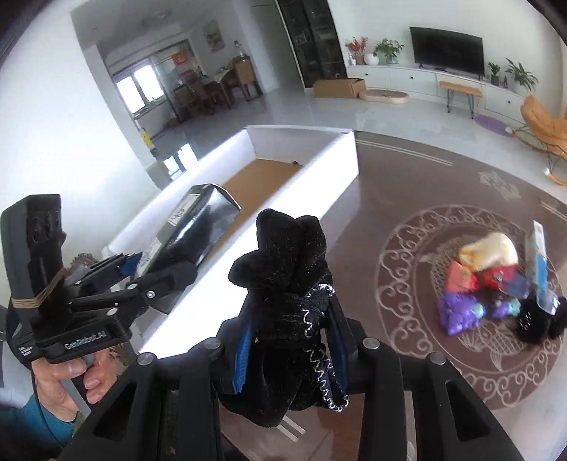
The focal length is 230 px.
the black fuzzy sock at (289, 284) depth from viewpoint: 10.4 centimeters
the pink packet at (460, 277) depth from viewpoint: 22.0 centimeters
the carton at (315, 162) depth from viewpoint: 34.1 centimeters
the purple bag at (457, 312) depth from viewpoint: 19.5 centimeters
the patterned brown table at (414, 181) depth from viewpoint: 38.7 centimeters
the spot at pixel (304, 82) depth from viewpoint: 293.5 centimeters
